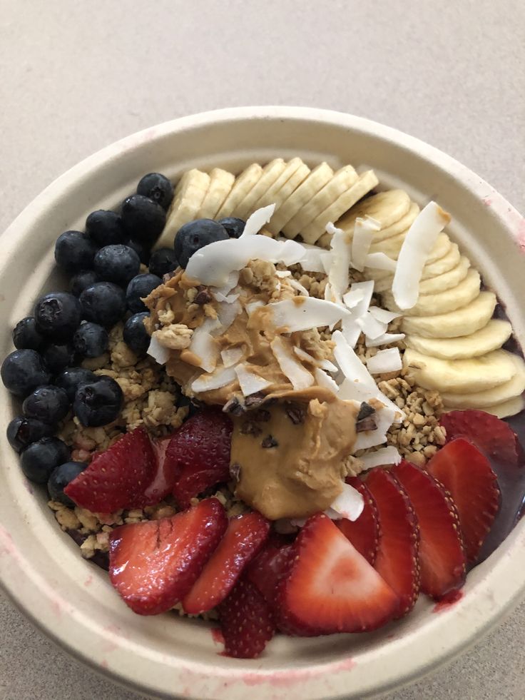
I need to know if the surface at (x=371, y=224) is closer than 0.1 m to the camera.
No.
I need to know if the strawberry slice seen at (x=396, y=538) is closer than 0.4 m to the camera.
Yes.
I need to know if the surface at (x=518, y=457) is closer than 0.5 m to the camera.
Yes.
